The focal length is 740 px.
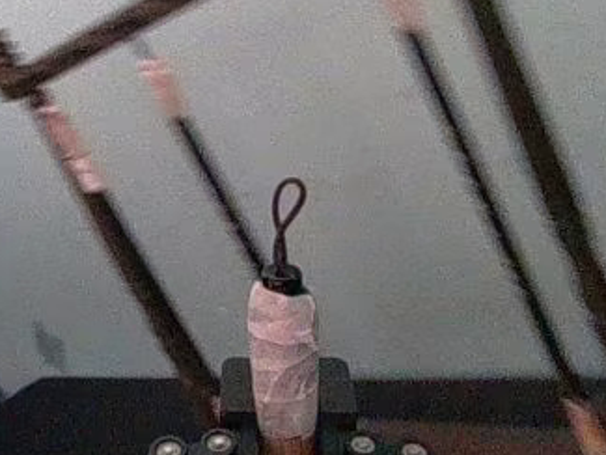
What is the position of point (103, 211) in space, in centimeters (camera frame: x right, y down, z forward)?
(-10.5, -0.8, 38.1)

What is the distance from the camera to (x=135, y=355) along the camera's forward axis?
80.0cm

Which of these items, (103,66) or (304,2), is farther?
(103,66)

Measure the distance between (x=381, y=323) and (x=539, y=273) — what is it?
0.140 m

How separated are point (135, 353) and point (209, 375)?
0.404 m

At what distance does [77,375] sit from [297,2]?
613mm

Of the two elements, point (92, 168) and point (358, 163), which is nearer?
point (92, 168)

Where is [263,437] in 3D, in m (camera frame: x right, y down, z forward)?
(-0.008, 0.040, 0.145)

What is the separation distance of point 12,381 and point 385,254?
2.255ft

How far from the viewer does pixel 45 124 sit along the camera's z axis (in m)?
0.367

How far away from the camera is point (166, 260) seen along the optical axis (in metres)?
0.675

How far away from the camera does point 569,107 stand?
40.8 centimetres

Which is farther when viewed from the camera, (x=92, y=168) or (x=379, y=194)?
(x=379, y=194)

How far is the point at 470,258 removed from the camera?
1.644ft

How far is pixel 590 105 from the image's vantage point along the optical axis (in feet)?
1.319

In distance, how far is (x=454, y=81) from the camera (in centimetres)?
43.2

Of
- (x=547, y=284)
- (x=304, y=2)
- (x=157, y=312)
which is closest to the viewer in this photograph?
(x=157, y=312)

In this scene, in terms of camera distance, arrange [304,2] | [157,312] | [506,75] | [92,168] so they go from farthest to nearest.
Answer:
[304,2], [157,312], [92,168], [506,75]

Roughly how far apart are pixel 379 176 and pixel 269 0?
13.8 cm

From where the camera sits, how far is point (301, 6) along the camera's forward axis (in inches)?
17.77

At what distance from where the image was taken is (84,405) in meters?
0.823

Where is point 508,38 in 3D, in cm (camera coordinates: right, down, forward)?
(6.5, -6.1, 23.4)

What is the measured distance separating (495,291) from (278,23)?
22.9 centimetres
